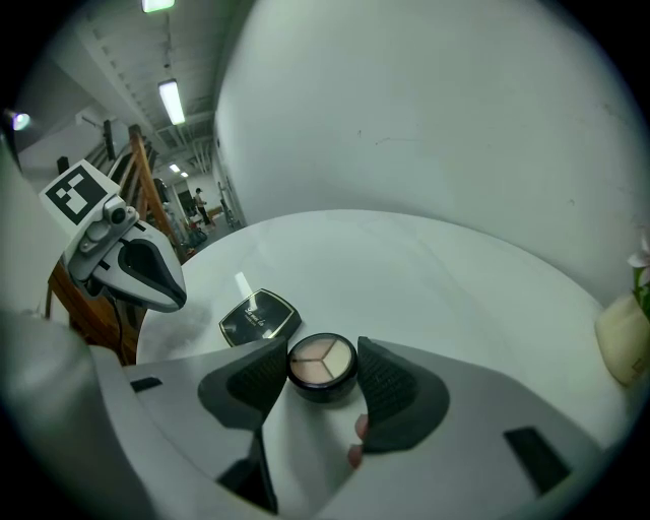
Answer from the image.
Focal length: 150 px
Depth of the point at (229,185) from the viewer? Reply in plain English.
The photo places the point at (229,185) at a depth of 2.873 m.

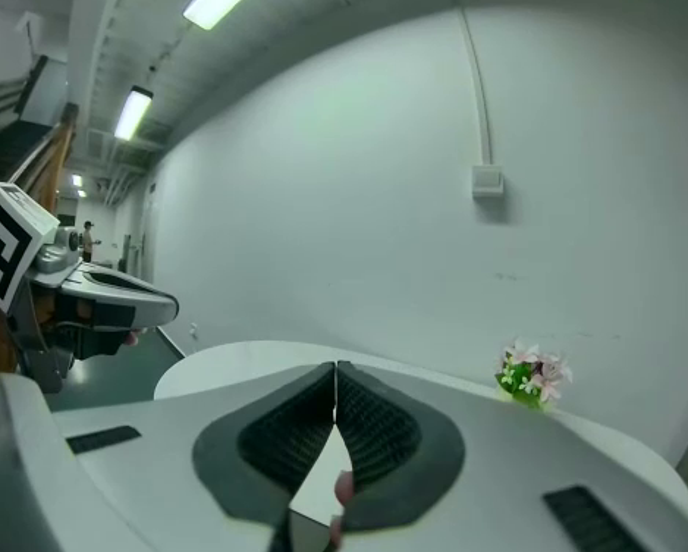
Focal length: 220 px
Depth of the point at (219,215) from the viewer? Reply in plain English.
The photo places the point at (219,215) at a depth of 1.323 m.

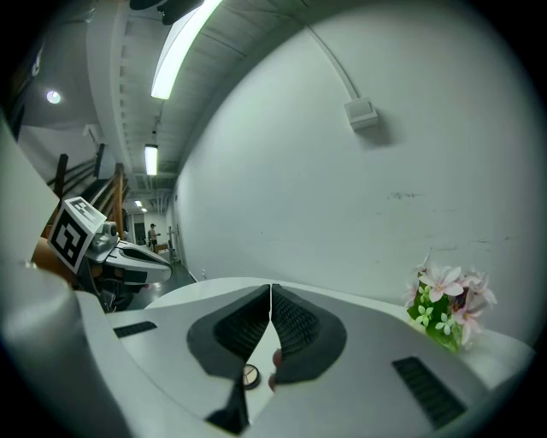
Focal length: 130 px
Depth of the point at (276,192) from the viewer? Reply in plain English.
The photo places the point at (276,192) at a depth of 0.574 m.

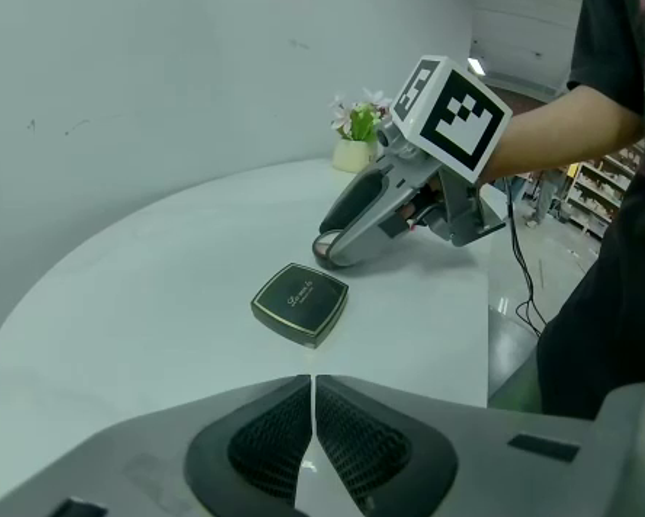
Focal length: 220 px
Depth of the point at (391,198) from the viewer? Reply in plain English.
The photo places the point at (391,198) at a depth of 0.175 m.

